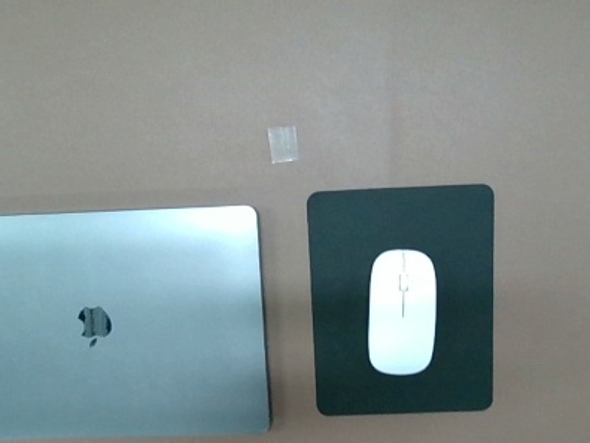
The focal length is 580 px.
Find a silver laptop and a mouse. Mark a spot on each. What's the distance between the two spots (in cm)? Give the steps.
Silver laptop: at (93, 324), depth: about 52.9 cm
Mouse: at (401, 334), depth: about 52.6 cm
Gap in the image plane: about 28.2 cm
Depth gap = 52.9 - 52.6 = 0.3 cm
Distance = sqrt(gap in the image plane^2 + depth gap^2) = sqrt(28.2^2 + 0.3^2) = 28.2 cm
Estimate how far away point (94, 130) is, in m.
0.506
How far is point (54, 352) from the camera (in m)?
0.536
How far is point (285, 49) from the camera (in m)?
0.488
